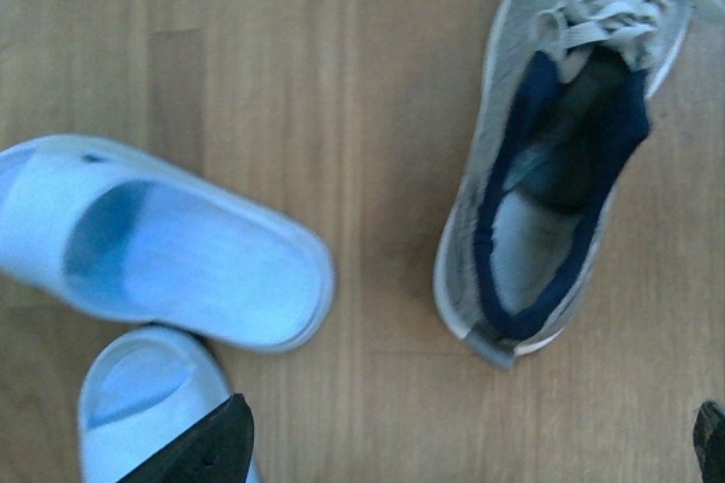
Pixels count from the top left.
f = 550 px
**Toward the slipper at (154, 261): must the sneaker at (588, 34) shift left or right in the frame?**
left

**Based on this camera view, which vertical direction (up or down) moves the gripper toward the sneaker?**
up

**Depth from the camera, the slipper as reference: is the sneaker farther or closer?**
closer

